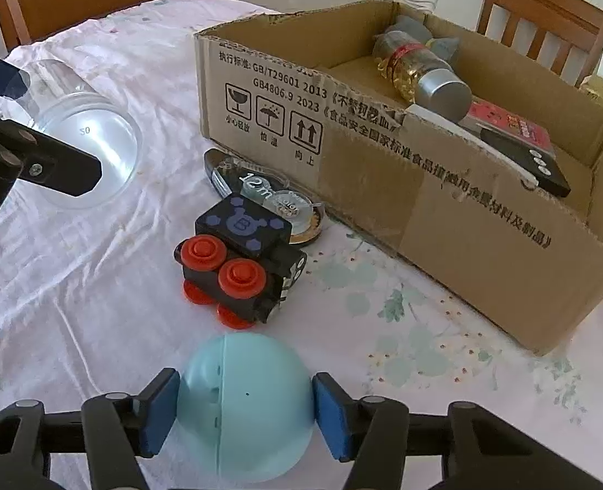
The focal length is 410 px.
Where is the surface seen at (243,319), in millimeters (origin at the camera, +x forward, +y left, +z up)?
(172, 25, -32)

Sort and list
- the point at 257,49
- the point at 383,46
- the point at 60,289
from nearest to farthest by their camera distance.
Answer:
the point at 60,289, the point at 257,49, the point at 383,46

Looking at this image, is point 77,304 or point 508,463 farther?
point 77,304

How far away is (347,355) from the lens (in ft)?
0.575

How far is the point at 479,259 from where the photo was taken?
0.576 ft

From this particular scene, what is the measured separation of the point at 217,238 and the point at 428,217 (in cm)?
9.6

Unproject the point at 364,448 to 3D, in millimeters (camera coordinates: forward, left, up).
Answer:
(72, -13, -39)

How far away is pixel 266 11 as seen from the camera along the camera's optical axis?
1.501 feet

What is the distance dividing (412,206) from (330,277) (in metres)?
0.053

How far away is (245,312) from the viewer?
16.6 cm

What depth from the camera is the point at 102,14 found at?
0.521 metres

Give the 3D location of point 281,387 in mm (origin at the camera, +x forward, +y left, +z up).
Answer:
(121, 6, -44)

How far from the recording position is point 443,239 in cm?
18.4

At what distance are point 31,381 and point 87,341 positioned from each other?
0.032 metres

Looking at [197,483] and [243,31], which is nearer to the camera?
[197,483]

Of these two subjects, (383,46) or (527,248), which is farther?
(383,46)

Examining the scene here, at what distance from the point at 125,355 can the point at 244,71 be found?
6.10 inches

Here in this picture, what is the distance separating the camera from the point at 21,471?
4.8 cm

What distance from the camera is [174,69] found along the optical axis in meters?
0.330

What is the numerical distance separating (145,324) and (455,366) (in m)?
0.144

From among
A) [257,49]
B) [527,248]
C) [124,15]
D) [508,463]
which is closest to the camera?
[508,463]

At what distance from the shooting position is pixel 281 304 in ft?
0.616

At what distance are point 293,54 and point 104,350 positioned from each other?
0.245 m
